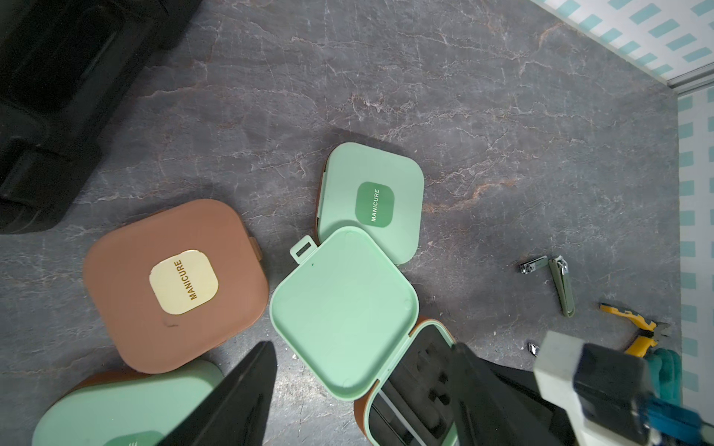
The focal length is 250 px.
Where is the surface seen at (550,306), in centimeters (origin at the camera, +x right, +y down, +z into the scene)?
(27.2, 12.0, 35.5)

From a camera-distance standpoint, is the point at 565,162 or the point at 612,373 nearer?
the point at 612,373

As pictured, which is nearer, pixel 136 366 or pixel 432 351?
pixel 136 366

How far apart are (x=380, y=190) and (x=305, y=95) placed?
121mm

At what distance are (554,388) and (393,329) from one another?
0.382 feet

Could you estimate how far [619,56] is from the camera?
461 mm

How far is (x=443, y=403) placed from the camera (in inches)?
9.57

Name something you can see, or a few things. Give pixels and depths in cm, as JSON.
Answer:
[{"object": "flat-lying lid", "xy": [344, 309], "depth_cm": 21.6}, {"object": "closed brown rounded-square case", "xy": [174, 286], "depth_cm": 18.8}, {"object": "small silver clippers", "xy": [533, 265], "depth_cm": 33.8}, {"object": "closed mint-green case", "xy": [371, 201], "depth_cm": 24.5}]

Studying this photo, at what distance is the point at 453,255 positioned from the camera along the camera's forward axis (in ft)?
1.005

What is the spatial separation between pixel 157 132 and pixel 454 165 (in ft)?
1.021

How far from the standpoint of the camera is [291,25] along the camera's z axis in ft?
0.846

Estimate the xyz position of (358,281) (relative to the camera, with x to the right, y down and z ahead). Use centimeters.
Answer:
(-0.1, 5.4, 22.5)

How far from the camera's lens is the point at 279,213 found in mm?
242

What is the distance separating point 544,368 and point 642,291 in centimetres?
47.0

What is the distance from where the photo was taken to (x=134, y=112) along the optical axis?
0.209 m

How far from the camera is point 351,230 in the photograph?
23.2 centimetres

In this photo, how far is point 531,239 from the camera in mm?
352

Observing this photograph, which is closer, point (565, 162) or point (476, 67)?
point (476, 67)
